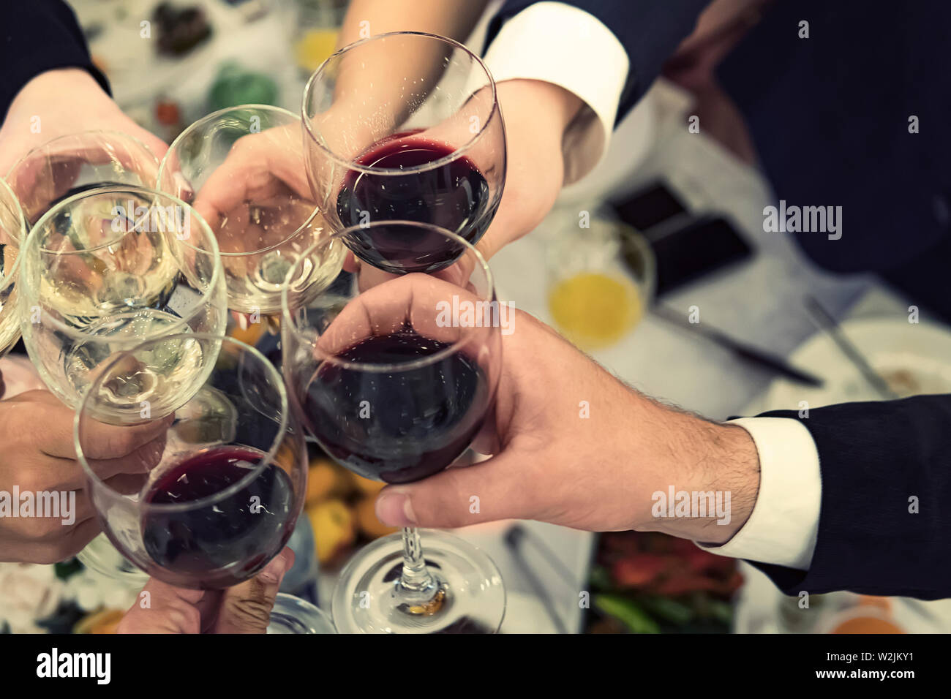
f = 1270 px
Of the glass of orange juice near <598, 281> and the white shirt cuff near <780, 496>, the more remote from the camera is the glass of orange juice.
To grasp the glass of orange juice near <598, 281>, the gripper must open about 8.0 cm.
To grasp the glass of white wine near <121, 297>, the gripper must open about 8.6 cm.
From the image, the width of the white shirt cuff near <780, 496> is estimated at 6.7 cm.
